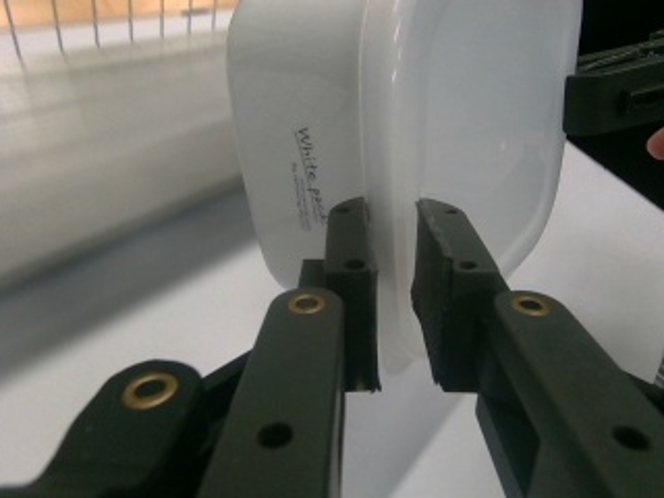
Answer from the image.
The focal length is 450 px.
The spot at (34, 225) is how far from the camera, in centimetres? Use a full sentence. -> The depth of the spot at (34, 225) is 23.9 centimetres.
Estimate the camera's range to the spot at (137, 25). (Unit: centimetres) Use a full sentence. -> Measured from the camera, the spot at (137, 25) is 37.5 centimetres away.
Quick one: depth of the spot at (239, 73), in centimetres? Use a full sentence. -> The camera is separated from the spot at (239, 73) by 13.6 centimetres.
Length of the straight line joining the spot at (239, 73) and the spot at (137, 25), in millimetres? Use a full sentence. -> As the crow flies, the spot at (239, 73) to the spot at (137, 25) is 301 millimetres.
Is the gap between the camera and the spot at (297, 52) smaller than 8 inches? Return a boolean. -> true
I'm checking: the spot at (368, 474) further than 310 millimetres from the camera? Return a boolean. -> false
